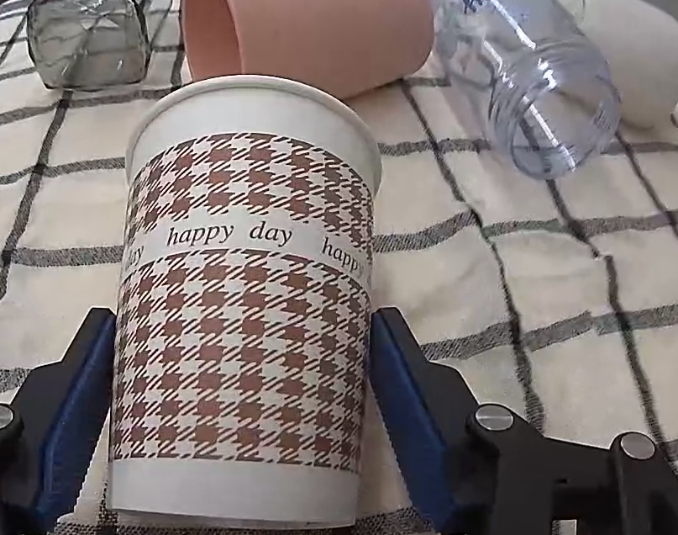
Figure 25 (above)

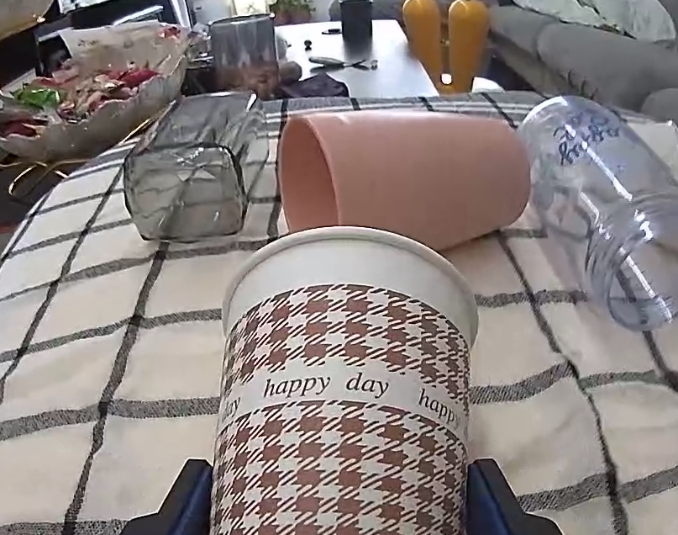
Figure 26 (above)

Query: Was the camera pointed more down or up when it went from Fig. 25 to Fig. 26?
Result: up
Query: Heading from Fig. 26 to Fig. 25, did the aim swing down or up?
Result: down
